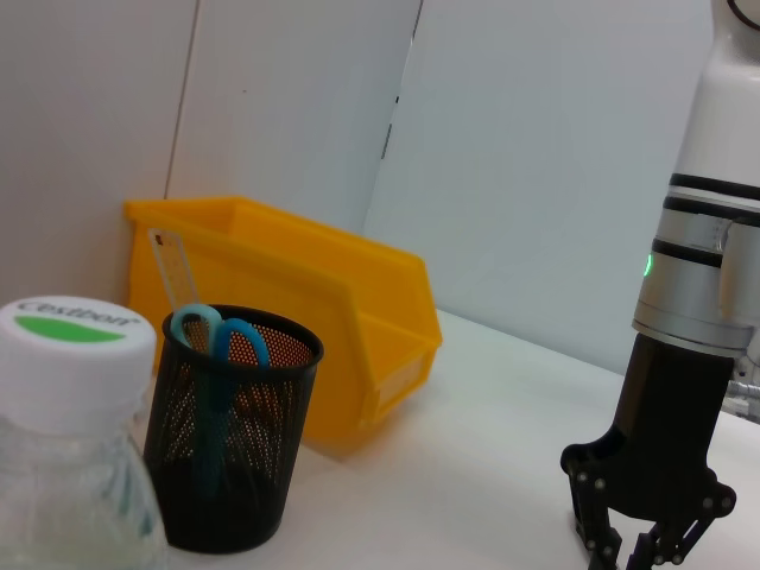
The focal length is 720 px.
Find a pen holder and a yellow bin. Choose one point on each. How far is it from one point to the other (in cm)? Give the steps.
Pen holder: pixel (228, 418), depth ~ 34.6 cm
Yellow bin: pixel (286, 261), depth ~ 47.0 cm
Difference across the image ~ 8.1 cm
Depth difference = 47.0 - 34.6 = 12.4 cm
Straight-line distance = sqrt(difference across the image**2 + depth difference**2) = sqrt(8.1**2 + 12.4**2) = 14.8 cm
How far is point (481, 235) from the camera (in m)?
0.88
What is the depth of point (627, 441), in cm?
39.2
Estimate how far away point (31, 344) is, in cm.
13.8
